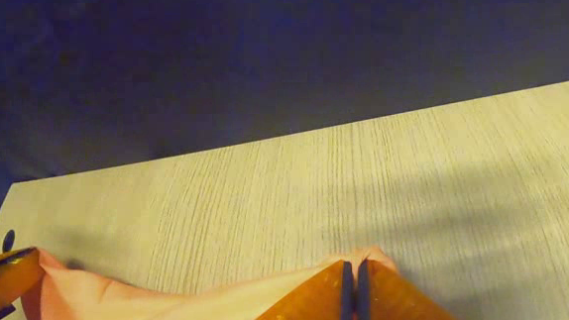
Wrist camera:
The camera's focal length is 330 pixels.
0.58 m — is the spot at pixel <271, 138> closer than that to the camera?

yes

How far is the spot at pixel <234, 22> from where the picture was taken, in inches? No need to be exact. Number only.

8

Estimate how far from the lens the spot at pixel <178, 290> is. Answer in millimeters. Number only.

206

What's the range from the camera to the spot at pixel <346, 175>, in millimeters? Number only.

224

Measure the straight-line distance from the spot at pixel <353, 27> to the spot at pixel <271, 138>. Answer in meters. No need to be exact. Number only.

0.13

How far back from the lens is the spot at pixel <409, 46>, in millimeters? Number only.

193

